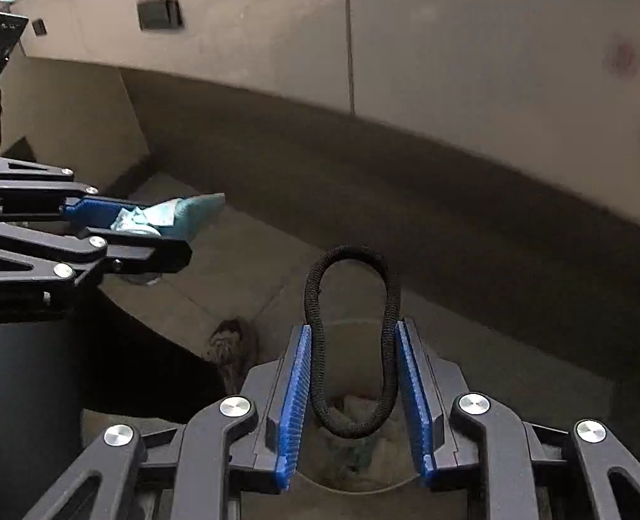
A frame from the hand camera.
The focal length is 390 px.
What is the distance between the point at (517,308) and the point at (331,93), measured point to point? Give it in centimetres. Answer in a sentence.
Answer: The point at (517,308) and the point at (331,93) are 59.1 cm apart.
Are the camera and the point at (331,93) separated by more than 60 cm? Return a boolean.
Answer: false
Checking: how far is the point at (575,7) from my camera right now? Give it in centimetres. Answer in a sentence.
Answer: Measured from the camera, the point at (575,7) is 12.9 cm away.
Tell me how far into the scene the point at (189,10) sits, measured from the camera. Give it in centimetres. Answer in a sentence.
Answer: Along the camera's viewing axis, the point at (189,10) is 28.0 cm out.
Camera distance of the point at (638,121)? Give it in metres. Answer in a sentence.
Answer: The point at (638,121) lies at roughly 0.146 m from the camera.
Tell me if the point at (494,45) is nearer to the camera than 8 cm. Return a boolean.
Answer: false
